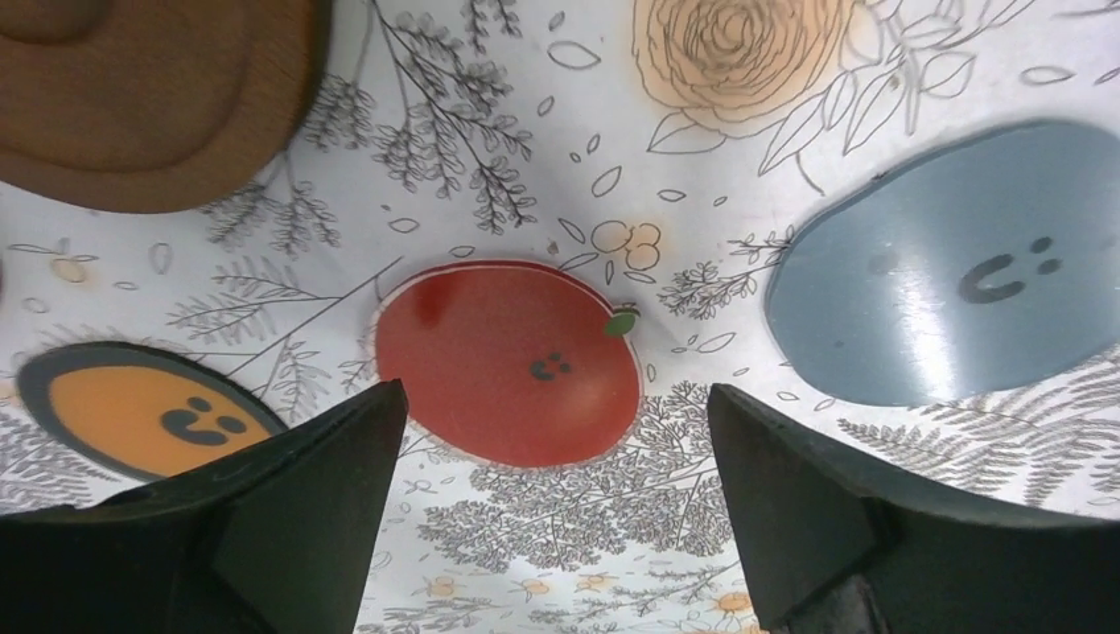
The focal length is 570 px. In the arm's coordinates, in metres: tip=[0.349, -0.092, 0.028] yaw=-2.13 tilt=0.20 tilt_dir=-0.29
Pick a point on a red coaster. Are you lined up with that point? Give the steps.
Red coaster: at (523, 379)
Spot straight below the gripper: (558, 353)
Gap right in the image ≈ -0.011 m
Gap up in the image ≈ -0.011 m
Image right, in the arm's axes = (cos(yaw), sin(yaw)) = (cos(-2.13), sin(-2.13)) = (-0.531, -0.848)
Image up, in the arm's axes = (-sin(yaw), cos(yaw)) = (0.848, -0.531)
Move = gap right × image right + gap up × image up = -0.011 × (-0.531, -0.848) + (-0.011) × (0.848, -0.531) = (-0.003, 0.015) m
Target = tip + move = (0.349, -0.092) + (-0.003, 0.015) = (0.346, -0.077) m
Length of the move = √((-0.003)² + 0.015²) = 0.015 m
Lined up (within 0.02 m)? 0.015 < 0.02, so yes
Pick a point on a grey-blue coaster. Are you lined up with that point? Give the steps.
Grey-blue coaster: at (943, 296)
Spot straight below the gripper: (558, 353)
Gap right in the image ≈ 0.096 m
Gap up in the image ≈ 0.027 m
Image right, in the arm's axes = (cos(yaw), sin(yaw)) = (cos(-2.13), sin(-2.13)) = (-0.531, -0.848)
Image up, in the arm's axes = (-sin(yaw), cos(yaw)) = (0.848, -0.531)
Move = gap right × image right + gap up × image up = 0.096 × (-0.531, -0.848) + 0.027 × (0.848, -0.531) = (-0.028, -0.096) m
Target = tip + move = (0.349, -0.092) + (-0.028, -0.096) = (0.321, -0.188) m
Length of the move = √((-0.028)² + (-0.096)²) = 0.100 m
Lined up (within 0.02 m)? 0.100 ≥ 0.02, so no
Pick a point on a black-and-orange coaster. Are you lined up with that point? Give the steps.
Black-and-orange coaster: at (138, 408)
Spot straight below the gripper: (558, 353)
Gap right in the image ≈ -0.142 m
Gap up in the image ≈ -0.035 m
Image right, in the arm's axes = (cos(yaw), sin(yaw)) = (cos(-2.13), sin(-2.13)) = (-0.531, -0.848)
Image up, in the arm's axes = (-sin(yaw), cos(yaw)) = (0.848, -0.531)
Move = gap right × image right + gap up × image up = -0.142 × (-0.531, -0.848) + (-0.035) × (0.848, -0.531) = (0.046, 0.139) m
Target = tip + move = (0.349, -0.092) + (0.046, 0.139) = (0.395, 0.047) m
Length of the move = √(0.046² + 0.139²) = 0.146 m
Lined up (within 0.02 m)? 0.146 ≥ 0.02, so no
